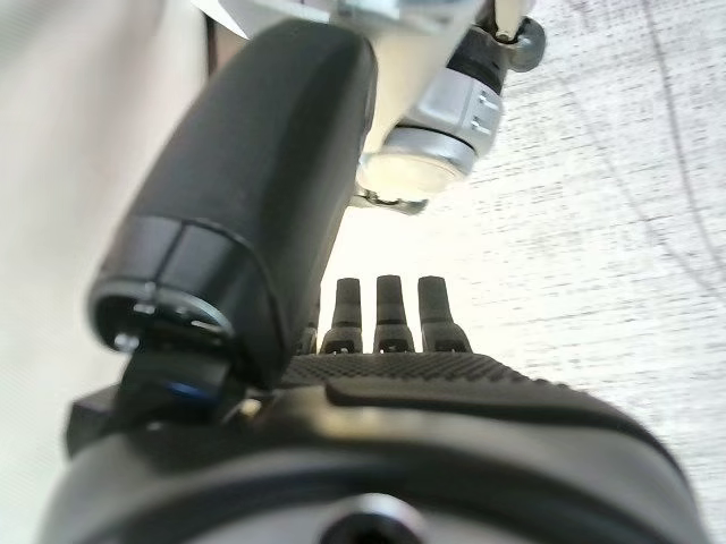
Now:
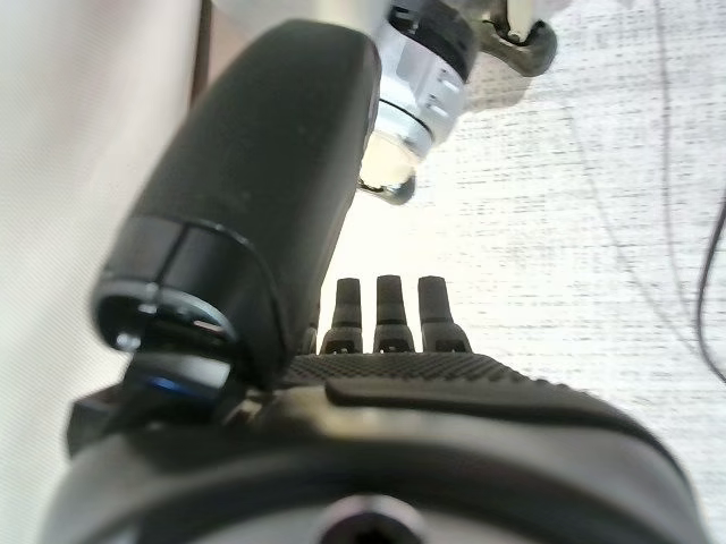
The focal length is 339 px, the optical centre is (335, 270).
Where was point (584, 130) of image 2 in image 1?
[589, 113]
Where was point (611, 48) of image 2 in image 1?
[601, 30]
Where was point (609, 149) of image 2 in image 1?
[617, 126]
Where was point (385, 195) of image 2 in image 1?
[399, 206]
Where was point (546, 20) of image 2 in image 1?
[531, 16]
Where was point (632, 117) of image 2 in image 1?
[634, 92]
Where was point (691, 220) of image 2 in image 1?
[715, 183]
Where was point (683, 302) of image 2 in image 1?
[724, 266]
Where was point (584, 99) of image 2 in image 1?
[583, 82]
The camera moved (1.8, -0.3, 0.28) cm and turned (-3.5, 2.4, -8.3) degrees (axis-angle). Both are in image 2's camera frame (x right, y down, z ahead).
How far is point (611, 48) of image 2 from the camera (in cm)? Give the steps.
Same point in image 1: (601, 30)
Lens distortion: small
Without the rotation = (601, 30) rotated by (3.5, -2.4, 8.3) degrees = (622, 48)
Parallax in x = 622 - 611 = 11 px
Pixels from centre = 622 - 335 = 287 px
Depth = (focal length × move right - pixels from centre × move ahead) / parallax = (339 × 1.8 - 287 × 0.28) / 11 = (610.2 - 80.36) / 11 = 529.84 / 11 = 48.2 cm
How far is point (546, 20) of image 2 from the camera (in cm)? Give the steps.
Same point in image 1: (531, 16)
Lens distortion: small
Without the rotation = (531, 16) rotated by (3.5, -2.4, 8.3) degrees = (557, 21)
Parallax in x = 557 - 546 = 11 px
Pixels from centre = 557 - 335 = 222 px
Depth = (focal length × move right - pixels from centre × move ahead) / parallax = (339 × 1.8 - 222 × 0.28) / 11 = (610.2 - 62.16) / 11 = 548.04 / 11 = 49.8 cm
